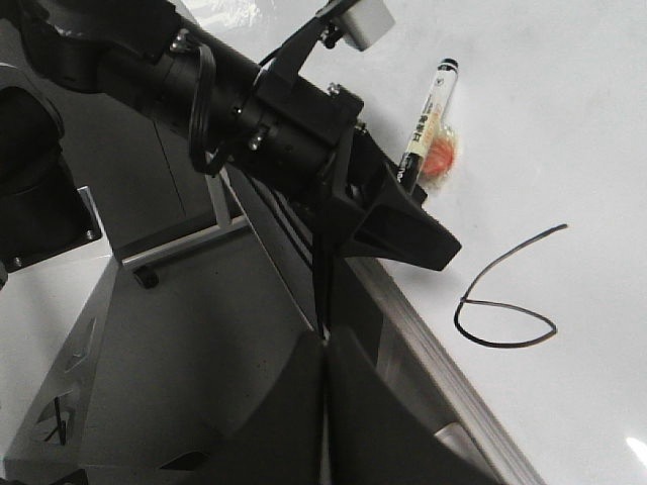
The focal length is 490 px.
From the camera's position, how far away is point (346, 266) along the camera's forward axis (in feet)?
1.235

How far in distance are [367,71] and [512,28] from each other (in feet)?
0.384

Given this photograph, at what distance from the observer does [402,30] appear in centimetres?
39.9

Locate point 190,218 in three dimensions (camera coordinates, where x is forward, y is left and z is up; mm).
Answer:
(1415, 391, 38)

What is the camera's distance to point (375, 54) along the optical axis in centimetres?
41.1

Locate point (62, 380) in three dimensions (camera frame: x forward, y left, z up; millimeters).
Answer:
(512, 272, -152)

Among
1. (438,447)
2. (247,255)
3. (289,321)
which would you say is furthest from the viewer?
(247,255)

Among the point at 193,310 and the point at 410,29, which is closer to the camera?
the point at 410,29

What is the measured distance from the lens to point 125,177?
1.220m

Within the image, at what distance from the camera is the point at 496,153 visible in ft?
1.074

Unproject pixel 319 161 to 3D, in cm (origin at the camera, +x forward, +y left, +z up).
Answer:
(27.4, 0.4, 3.9)

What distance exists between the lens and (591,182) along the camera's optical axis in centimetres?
28.8

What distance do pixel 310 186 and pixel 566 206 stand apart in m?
0.151

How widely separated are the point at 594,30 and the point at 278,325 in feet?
3.754

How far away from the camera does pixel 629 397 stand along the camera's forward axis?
25.5 cm

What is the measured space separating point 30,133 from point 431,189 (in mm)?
332

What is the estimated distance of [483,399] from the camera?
29.6cm

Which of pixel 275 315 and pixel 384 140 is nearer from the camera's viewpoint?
pixel 384 140

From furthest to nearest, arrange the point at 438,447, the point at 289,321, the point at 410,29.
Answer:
the point at 289,321 → the point at 410,29 → the point at 438,447

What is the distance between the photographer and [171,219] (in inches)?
54.74

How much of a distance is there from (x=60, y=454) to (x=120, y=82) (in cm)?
46.7

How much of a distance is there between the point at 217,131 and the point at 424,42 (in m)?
0.199

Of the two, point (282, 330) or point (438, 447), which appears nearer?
point (438, 447)
